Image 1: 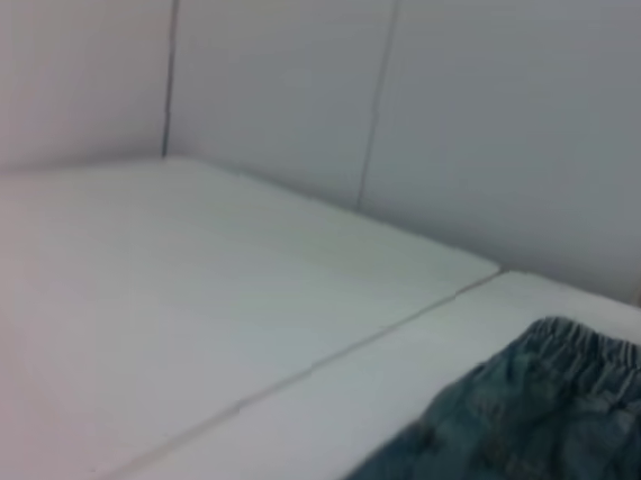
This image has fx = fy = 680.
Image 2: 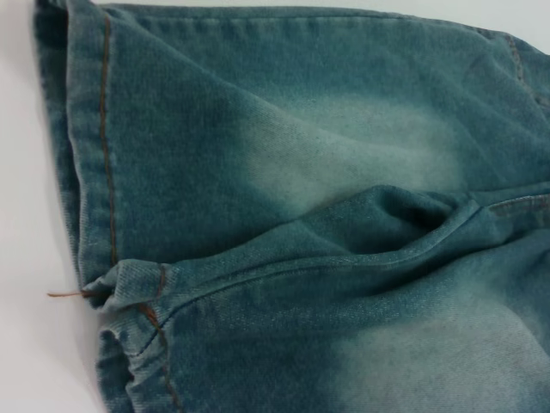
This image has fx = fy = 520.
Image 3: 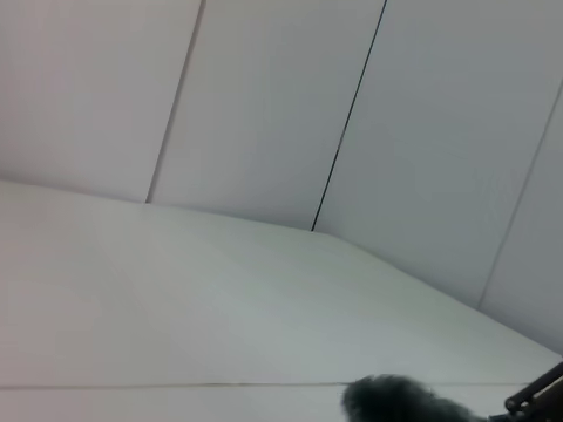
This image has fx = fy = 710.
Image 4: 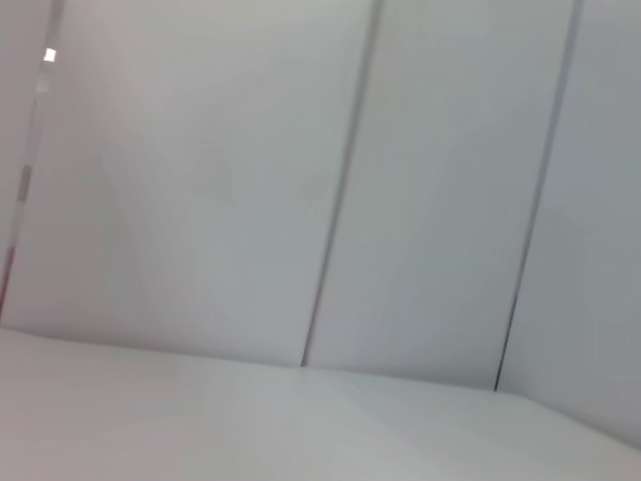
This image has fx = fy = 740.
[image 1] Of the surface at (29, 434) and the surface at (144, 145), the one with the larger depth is the surface at (144, 145).
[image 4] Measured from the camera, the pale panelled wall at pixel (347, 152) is 1024 millimeters away.
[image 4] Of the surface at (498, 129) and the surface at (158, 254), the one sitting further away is the surface at (498, 129).
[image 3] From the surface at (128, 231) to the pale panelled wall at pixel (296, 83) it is 444 millimeters.
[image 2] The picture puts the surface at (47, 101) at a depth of 223 millimeters.
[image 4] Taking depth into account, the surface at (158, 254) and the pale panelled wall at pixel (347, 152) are 294 millimeters apart.
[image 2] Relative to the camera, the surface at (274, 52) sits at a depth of 292 millimeters.
